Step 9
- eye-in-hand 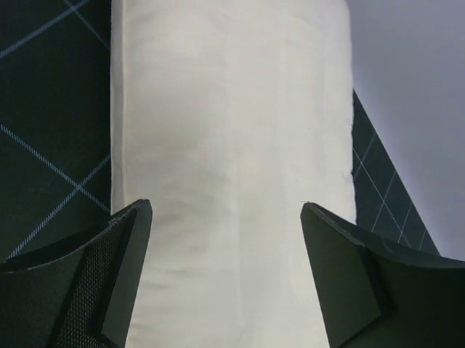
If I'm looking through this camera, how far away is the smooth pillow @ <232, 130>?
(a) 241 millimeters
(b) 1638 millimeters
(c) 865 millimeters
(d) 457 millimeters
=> a
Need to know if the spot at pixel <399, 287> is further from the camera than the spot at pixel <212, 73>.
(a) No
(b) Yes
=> a
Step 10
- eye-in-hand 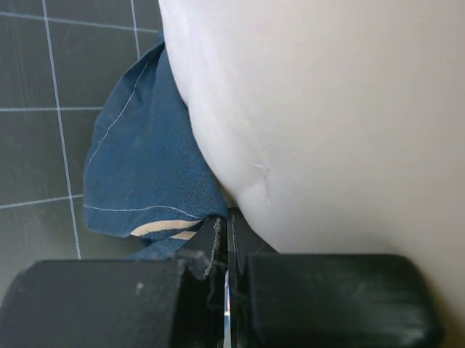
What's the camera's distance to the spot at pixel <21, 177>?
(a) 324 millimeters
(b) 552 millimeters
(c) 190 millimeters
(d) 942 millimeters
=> a
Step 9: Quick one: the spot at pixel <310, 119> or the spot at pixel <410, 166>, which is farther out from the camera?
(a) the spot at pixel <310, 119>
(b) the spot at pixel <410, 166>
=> b
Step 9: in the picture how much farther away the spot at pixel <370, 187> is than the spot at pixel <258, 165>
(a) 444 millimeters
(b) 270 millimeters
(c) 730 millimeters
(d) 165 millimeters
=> b
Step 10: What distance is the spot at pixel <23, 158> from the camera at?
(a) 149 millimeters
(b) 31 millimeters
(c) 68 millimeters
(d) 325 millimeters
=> d
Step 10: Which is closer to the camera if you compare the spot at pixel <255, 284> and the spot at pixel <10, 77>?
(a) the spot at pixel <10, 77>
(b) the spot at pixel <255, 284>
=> b
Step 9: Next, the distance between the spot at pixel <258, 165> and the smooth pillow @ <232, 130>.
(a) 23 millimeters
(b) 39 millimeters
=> b
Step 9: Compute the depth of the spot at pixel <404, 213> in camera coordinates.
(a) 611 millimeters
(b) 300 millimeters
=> a
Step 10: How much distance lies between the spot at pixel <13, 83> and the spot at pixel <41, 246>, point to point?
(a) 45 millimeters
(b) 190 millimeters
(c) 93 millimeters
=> b
